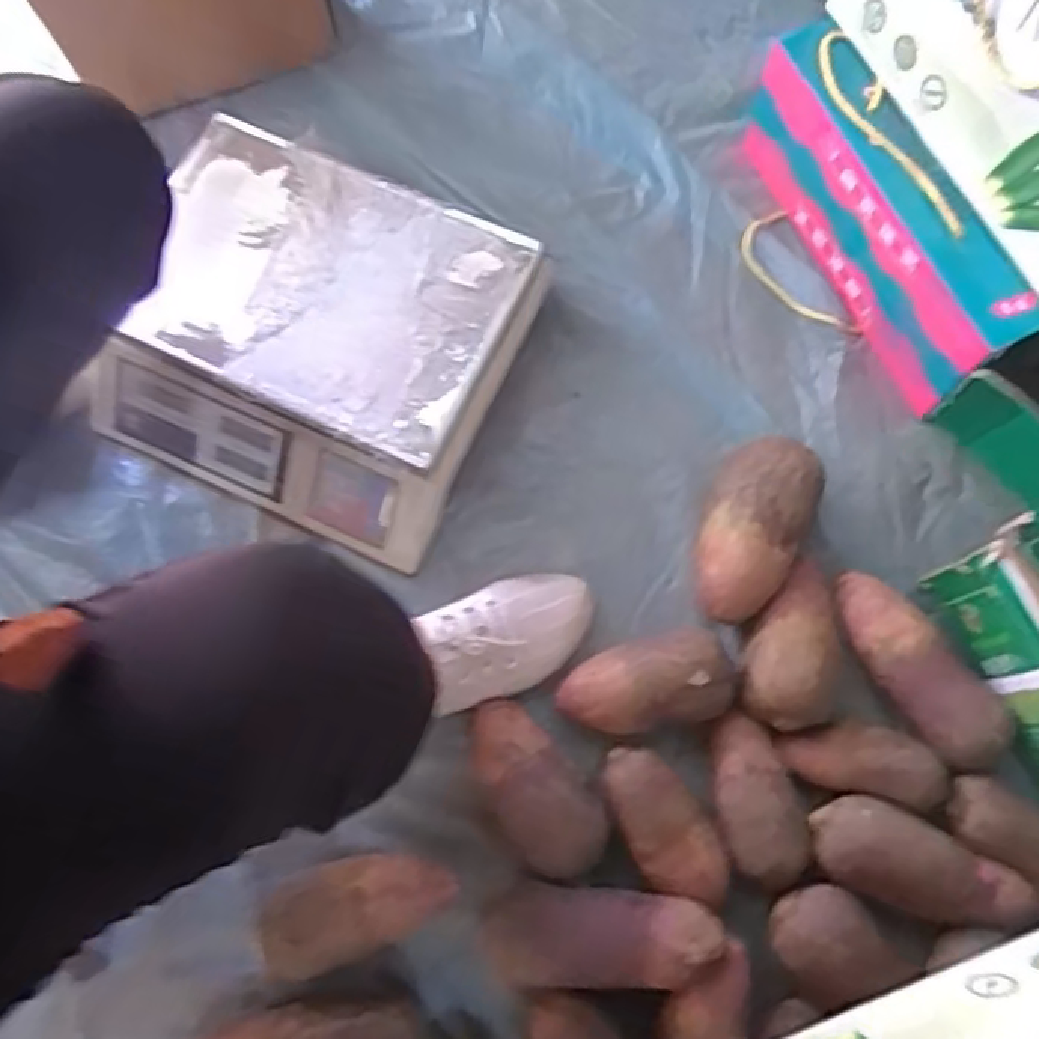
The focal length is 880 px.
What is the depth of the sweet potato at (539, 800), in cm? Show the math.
Edge pixels: (478, 705), (587, 872)
Real size ≈ 16.1 cm
Apparent size = sqrt((587 - 478)^2 + (872 - 705)^2) = 199 px
Depth = focal length * real size / apparent size = 880 * 16.1 / 199 = 71.2 cm
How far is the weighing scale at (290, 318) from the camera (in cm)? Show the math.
Edge pixels: (171, 174), (525, 337)
Real size ≈ 35.5 cm
Apparent size = sqrt((525 - 171)^2 + (337 - 174)^2) = 390 px
Depth = focal length * real size / apparent size = 880 * 35.5 / 390 = 80.1 cm
